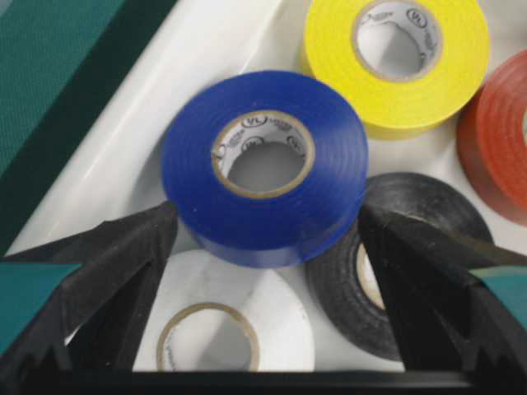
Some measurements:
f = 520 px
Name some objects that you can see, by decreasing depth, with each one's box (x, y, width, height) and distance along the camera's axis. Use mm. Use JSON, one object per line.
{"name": "white tape roll", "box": [134, 250, 181, 121], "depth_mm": 206}
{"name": "yellow tape roll", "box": [305, 0, 185, 139], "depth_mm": 206}
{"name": "red tape roll", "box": [457, 51, 70, 174], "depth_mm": 202}
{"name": "black tape roll", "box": [306, 173, 186, 187], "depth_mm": 191}

